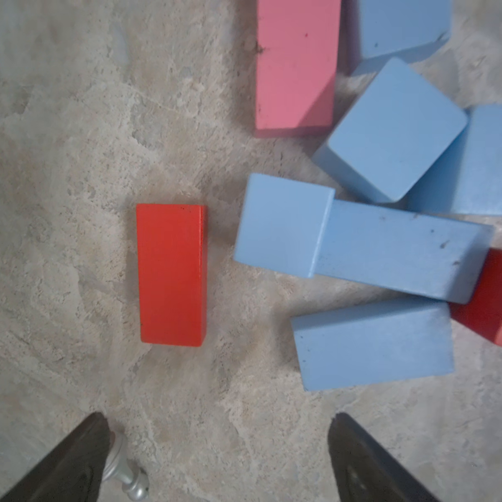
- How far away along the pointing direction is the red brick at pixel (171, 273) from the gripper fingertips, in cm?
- About 4.4 cm
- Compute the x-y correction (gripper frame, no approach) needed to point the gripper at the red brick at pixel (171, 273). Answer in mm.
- Left 21 mm, then up 29 mm
